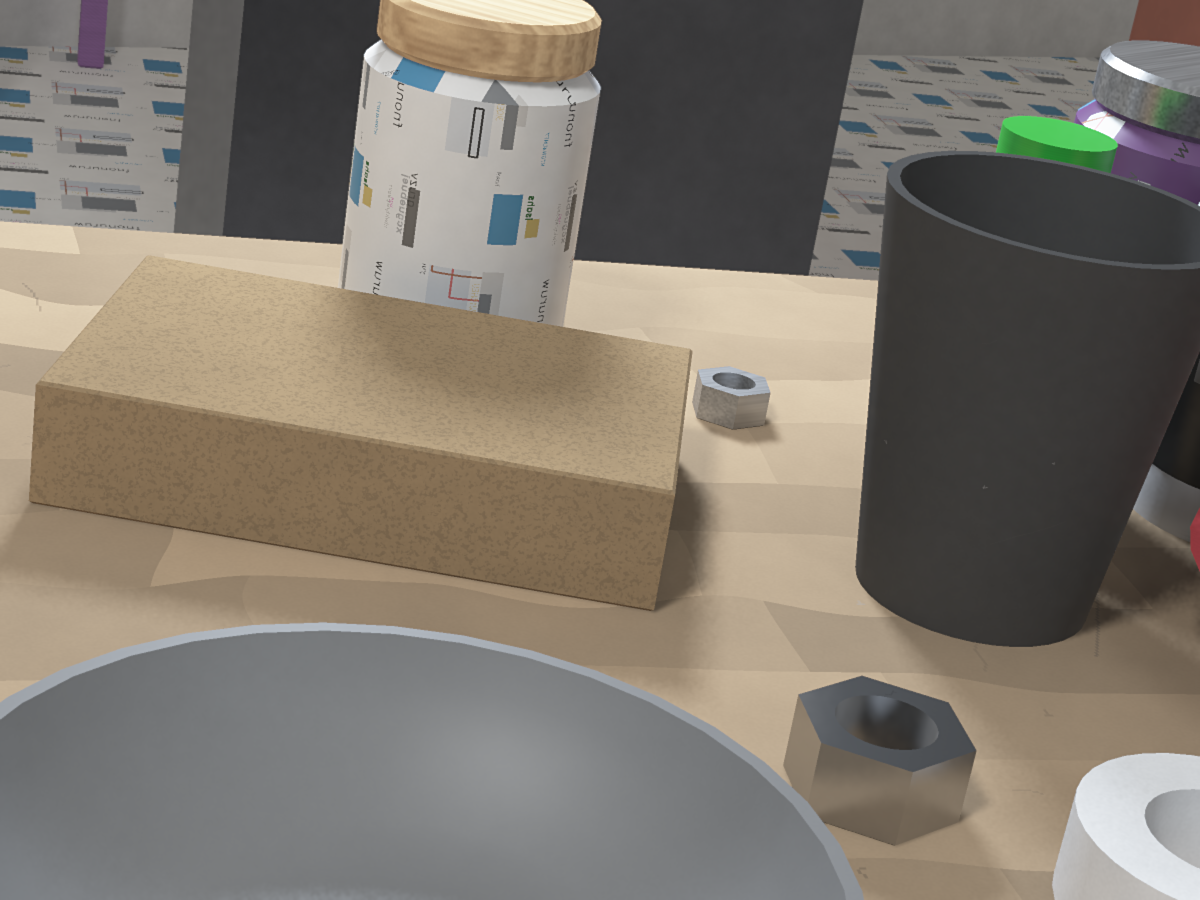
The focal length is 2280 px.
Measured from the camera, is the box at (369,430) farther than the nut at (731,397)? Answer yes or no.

No.

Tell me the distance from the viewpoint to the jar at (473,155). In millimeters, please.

588

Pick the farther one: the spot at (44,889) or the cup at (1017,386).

cup at (1017,386)

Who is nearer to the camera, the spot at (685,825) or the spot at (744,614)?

spot at (685,825)

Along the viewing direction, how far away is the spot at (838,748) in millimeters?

441

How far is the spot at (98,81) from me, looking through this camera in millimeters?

3212

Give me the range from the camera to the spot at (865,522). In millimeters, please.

543

